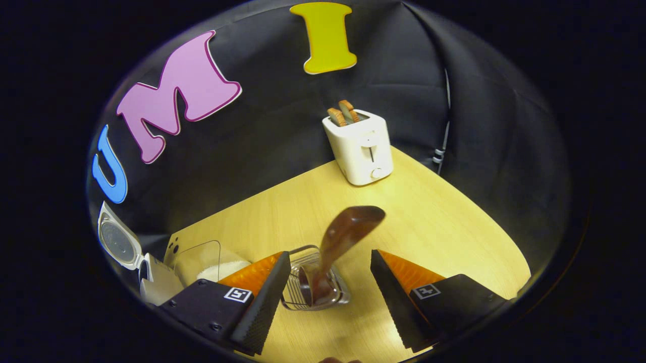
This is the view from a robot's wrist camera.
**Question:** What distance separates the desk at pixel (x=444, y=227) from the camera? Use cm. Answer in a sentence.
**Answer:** The desk at pixel (x=444, y=227) has a depth from the camera of 23.8 cm.

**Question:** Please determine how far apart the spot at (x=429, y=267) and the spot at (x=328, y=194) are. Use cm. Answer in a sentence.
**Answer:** The spot at (x=429, y=267) and the spot at (x=328, y=194) sit about 31.4 cm from each other.

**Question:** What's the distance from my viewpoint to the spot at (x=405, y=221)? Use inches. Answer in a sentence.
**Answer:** The camera sees the spot at (x=405, y=221) at a depth of 11.3 in.

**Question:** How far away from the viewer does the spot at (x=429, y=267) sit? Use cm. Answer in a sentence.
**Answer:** The spot at (x=429, y=267) appears at a camera distance of 19.4 cm.

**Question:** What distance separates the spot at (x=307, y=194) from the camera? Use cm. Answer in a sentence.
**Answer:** The distance between the lens and the spot at (x=307, y=194) is 46.2 cm.

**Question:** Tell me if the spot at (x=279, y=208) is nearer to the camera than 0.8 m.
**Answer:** Yes.

